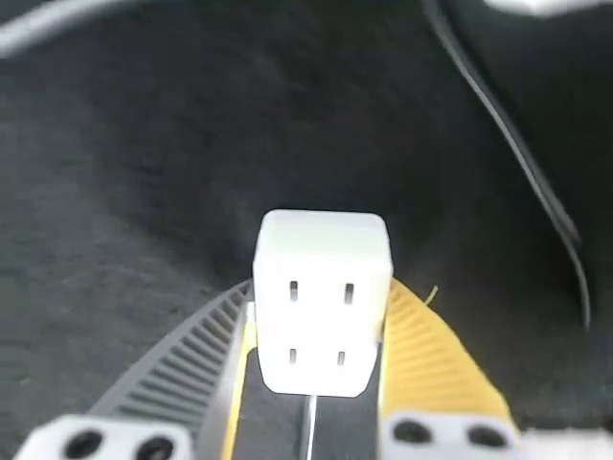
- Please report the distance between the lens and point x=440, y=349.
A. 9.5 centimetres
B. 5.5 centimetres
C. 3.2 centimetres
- A
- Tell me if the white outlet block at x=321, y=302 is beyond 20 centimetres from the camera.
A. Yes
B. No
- B
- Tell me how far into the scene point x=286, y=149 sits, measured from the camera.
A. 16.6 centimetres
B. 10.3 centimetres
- B
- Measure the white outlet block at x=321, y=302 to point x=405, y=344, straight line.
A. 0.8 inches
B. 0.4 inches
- A
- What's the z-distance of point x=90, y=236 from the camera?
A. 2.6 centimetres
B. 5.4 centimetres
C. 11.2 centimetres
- C
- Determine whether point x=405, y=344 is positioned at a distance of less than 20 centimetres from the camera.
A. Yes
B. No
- A
